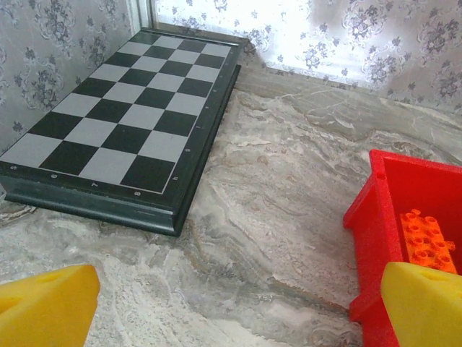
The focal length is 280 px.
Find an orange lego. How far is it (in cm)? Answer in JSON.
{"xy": [429, 242], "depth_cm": 23.9}
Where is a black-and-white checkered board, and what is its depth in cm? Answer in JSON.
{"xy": [123, 108], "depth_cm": 33.0}
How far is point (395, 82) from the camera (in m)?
0.48
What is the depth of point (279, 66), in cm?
52.0
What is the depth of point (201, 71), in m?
0.40
